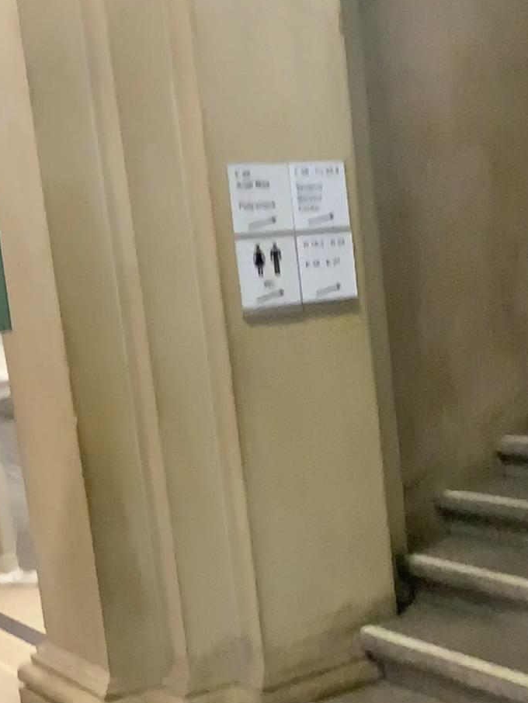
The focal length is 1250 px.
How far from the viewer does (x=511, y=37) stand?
479cm

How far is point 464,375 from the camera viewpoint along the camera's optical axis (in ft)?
15.3

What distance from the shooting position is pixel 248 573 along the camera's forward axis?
3875 mm

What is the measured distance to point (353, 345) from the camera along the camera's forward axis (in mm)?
4106

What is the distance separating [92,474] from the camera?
3952mm

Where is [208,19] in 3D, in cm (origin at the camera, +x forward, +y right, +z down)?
(374, -16, -95)

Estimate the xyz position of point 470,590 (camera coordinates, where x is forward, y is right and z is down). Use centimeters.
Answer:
(403, 68, 79)

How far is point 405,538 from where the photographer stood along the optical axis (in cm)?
440

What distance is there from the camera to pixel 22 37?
382cm

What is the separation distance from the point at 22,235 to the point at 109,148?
39 centimetres

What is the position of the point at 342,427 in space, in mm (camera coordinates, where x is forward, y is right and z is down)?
(4064, 254, 248)

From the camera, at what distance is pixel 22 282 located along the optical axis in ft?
13.0

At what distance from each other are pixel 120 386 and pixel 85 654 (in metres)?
0.89

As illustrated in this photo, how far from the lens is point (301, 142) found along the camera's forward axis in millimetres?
3900
